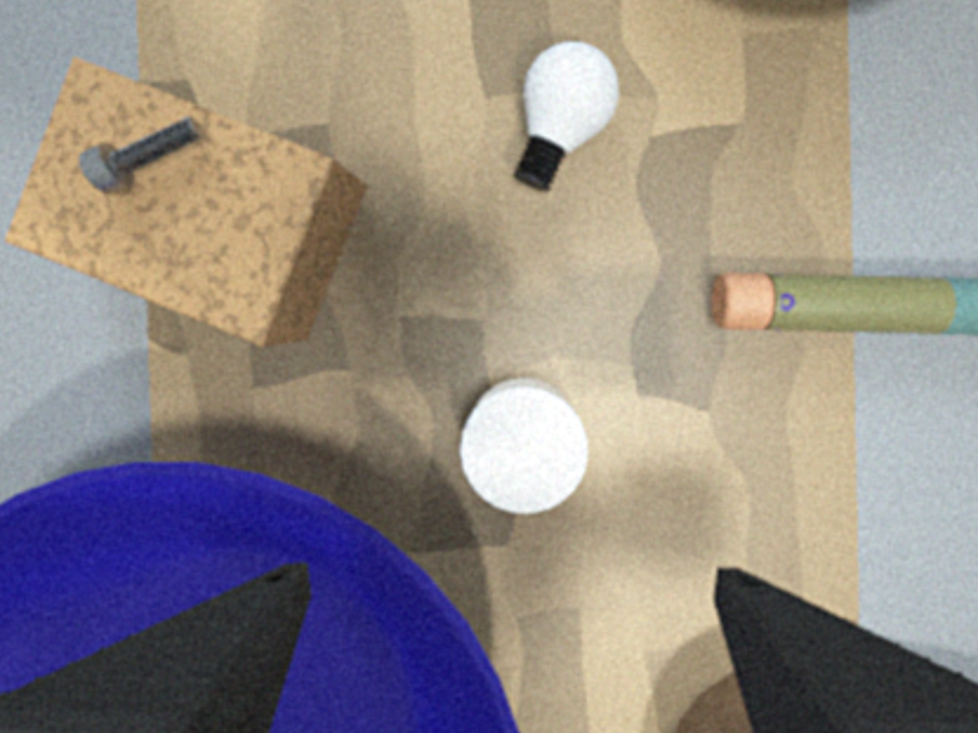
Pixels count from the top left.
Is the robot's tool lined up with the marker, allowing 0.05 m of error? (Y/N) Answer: N
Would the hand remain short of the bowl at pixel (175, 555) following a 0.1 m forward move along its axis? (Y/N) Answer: N
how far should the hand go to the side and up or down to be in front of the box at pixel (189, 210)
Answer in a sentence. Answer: Jog 0.082 m to the left and 0.061 m up.
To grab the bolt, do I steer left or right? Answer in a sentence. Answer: Pretty sure it's left.
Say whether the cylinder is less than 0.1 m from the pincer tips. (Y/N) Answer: Y
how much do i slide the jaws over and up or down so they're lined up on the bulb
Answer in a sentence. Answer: I'd say 0.013 m to the right and 0.087 m up.
